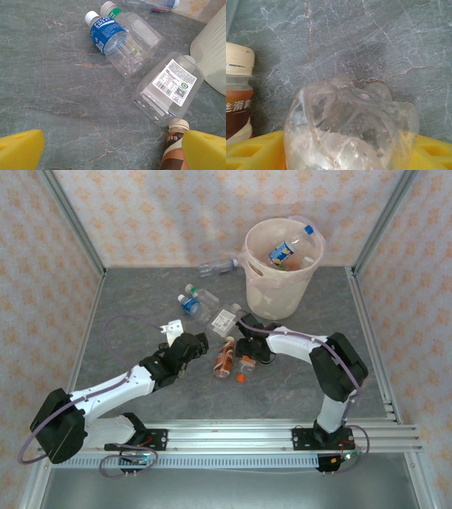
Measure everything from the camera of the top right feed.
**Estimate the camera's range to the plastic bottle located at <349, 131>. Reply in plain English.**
The plastic bottle located at <349, 131> is at a depth of 60 mm.

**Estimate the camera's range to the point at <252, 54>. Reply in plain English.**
The point at <252, 54> is at a depth of 96 mm.

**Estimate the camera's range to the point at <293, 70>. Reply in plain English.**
The point at <293, 70> is at a depth of 103 mm.

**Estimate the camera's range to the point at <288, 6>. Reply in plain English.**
The point at <288, 6> is at a depth of 96 mm.

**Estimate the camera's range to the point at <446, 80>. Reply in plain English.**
The point at <446, 80> is at a depth of 88 mm.

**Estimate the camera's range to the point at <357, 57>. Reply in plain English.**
The point at <357, 57> is at a depth of 95 mm.

